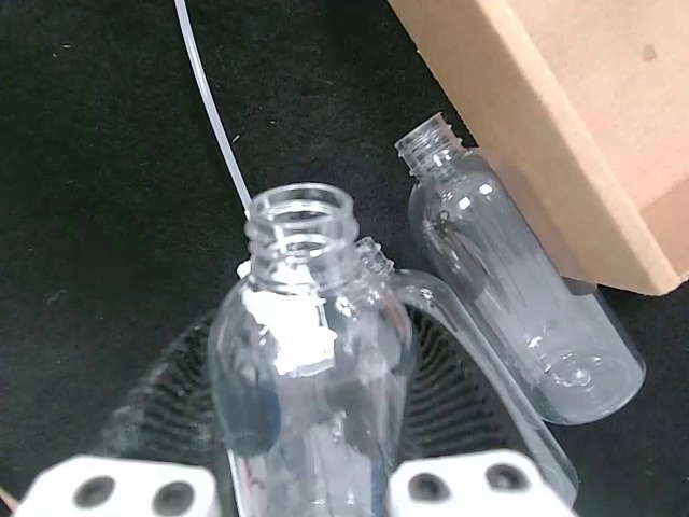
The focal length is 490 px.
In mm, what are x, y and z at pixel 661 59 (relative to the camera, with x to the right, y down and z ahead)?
(126, -75, 190)

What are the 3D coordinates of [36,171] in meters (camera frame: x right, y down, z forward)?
(-0.103, -0.028, 0.168)

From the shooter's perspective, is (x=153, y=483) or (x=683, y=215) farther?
(x=683, y=215)

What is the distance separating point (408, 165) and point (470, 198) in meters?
0.03

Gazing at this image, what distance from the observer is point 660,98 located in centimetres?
19.1

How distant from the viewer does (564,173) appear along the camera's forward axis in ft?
0.44

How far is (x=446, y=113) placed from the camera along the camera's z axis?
0.582ft

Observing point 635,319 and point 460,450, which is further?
point 635,319

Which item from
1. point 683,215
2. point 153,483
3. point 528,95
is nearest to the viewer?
point 153,483

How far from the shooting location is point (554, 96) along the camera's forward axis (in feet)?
0.40

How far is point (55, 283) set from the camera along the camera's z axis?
0.563 ft

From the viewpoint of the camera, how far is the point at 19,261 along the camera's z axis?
170 mm

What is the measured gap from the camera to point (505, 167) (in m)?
0.16

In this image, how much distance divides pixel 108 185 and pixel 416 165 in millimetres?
106

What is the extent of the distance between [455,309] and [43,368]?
5.76 inches

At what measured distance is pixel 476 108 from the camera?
160 millimetres

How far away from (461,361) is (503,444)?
0.81 inches

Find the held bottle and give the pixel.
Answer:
[301,322]
